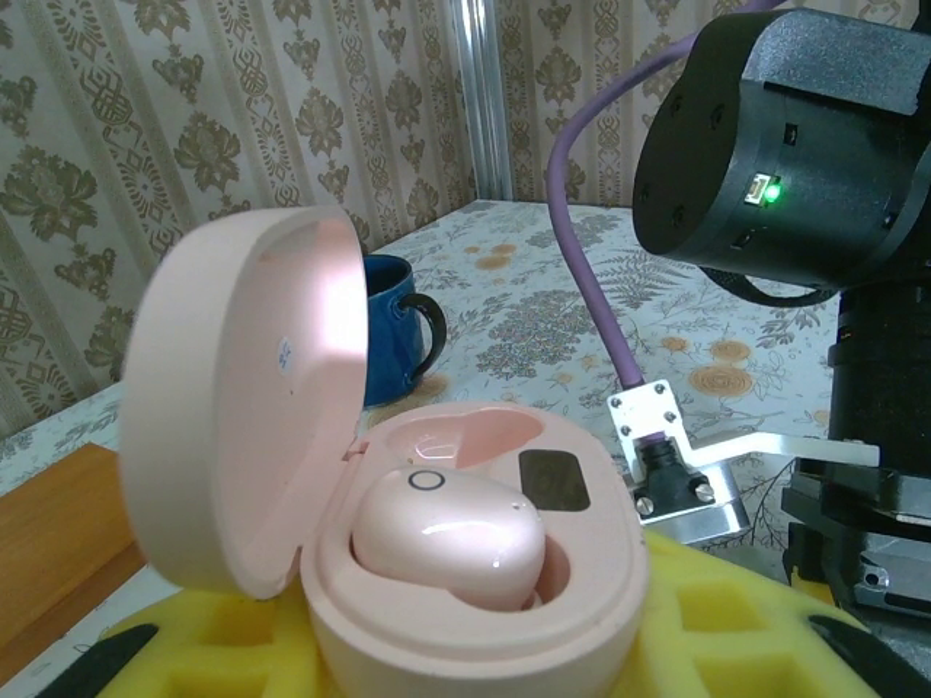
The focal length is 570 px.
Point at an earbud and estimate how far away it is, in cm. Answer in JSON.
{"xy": [457, 531], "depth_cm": 5.7}
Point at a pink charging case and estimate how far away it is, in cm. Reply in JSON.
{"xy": [248, 466], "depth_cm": 6.3}
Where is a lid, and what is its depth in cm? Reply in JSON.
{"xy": [243, 378], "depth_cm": 6.4}
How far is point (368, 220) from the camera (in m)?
0.719
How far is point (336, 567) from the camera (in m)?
0.058
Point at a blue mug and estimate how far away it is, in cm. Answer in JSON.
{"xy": [399, 364], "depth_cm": 39.7}
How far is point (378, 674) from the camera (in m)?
0.050
